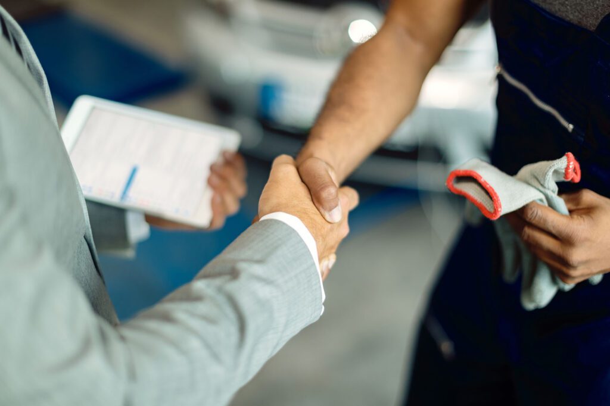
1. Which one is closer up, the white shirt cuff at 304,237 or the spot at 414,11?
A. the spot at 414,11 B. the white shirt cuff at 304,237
B
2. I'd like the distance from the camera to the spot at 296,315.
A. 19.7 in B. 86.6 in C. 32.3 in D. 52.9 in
C
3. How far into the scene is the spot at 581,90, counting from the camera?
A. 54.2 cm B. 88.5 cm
B
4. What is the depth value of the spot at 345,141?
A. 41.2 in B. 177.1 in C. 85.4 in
A
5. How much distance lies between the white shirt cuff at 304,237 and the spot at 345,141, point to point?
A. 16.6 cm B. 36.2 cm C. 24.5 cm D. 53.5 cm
C
